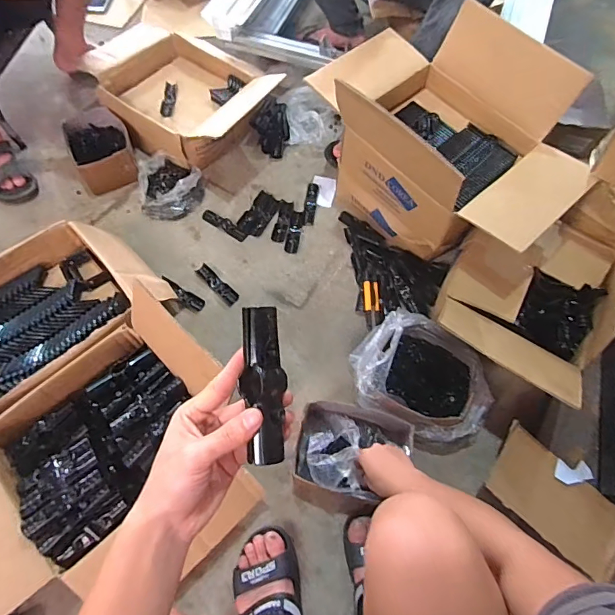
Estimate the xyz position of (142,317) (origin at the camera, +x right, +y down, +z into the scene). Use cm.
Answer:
(-28.8, 1.7, 76.6)

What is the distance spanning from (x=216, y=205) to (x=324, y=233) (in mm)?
288

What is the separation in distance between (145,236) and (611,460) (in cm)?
112.3

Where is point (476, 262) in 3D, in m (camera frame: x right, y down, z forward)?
(0.355, -0.095, 0.917)

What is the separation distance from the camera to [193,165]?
1140 millimetres

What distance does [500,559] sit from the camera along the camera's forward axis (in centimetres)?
47.1

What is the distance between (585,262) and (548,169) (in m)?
0.22

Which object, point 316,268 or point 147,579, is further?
point 316,268

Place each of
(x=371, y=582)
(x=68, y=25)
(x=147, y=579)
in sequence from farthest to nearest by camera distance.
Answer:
1. (x=68, y=25)
2. (x=371, y=582)
3. (x=147, y=579)

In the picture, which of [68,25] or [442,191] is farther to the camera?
[68,25]

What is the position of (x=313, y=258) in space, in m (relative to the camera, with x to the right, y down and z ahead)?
(0.014, -0.121, 1.071)

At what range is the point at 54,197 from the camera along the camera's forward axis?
114.3 centimetres

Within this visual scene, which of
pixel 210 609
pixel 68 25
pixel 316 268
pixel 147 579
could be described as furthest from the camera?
pixel 68 25

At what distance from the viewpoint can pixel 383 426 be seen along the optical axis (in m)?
0.86

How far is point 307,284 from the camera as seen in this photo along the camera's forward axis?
103.9cm

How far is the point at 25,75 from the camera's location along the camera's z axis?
1.34m

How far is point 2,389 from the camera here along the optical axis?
836mm

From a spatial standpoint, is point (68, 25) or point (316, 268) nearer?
point (316, 268)

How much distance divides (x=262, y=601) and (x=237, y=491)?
0.580ft

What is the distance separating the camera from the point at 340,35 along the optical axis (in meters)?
1.31

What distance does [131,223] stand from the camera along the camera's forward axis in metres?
1.12

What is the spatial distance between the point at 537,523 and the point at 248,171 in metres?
1.03

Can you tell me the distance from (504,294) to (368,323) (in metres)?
0.28
